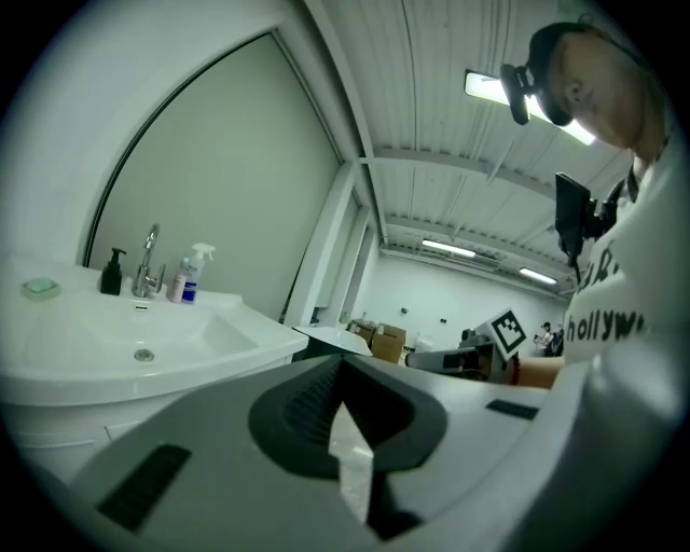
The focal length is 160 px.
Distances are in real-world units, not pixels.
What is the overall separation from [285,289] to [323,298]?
841 mm

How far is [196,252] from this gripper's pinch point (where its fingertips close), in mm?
714

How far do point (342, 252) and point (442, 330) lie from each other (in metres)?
3.237

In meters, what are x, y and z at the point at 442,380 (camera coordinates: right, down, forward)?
(0.050, 0.052, 0.065)

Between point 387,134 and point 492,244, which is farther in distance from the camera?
point 492,244

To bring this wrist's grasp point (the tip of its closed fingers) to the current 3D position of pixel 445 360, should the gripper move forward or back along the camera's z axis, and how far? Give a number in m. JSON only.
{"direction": "forward", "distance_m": 0.083}

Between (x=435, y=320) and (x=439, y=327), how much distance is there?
201 mm

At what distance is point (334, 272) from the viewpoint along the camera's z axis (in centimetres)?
244.4

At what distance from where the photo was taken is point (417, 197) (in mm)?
2463

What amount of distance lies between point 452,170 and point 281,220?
6.394 feet

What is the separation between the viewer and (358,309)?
3.550m

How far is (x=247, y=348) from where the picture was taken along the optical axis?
48.1 centimetres

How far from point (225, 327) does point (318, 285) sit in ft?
3.931

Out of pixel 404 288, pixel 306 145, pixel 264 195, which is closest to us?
pixel 264 195

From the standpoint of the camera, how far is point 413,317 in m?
3.853

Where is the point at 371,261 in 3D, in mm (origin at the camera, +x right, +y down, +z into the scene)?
(656, -344, 3671)

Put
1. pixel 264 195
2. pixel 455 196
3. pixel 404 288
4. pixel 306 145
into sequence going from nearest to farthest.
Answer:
pixel 264 195 < pixel 306 145 < pixel 455 196 < pixel 404 288

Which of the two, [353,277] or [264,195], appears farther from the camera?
[353,277]

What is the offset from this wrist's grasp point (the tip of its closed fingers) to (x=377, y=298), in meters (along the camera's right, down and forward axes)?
(0.899, 0.508, 4.008)

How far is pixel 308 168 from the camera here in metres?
1.341

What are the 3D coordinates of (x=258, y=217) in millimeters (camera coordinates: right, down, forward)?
(-590, -415, 1026)

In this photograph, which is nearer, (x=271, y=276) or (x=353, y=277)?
(x=271, y=276)

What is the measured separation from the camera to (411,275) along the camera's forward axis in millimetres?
4056

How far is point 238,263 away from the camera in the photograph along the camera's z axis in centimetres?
98.6

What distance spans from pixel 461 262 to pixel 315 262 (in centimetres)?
369.1

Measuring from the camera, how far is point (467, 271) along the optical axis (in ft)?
11.348

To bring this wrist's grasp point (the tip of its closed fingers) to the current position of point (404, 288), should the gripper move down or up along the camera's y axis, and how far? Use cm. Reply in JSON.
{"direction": "down", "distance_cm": 25.6}
